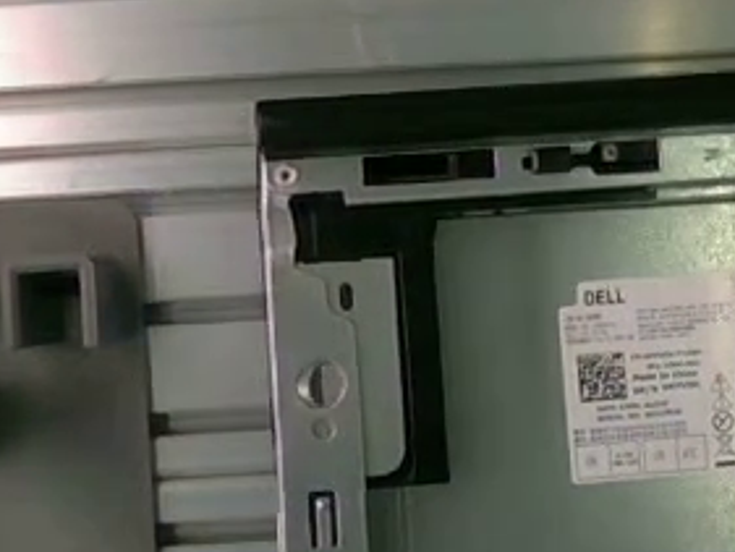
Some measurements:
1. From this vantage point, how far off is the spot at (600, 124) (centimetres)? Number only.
21.1
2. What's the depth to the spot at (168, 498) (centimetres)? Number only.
36.9
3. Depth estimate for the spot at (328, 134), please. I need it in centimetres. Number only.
20.4
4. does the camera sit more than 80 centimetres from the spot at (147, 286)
No
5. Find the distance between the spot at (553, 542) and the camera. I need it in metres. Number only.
0.223
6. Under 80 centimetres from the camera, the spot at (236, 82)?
Yes
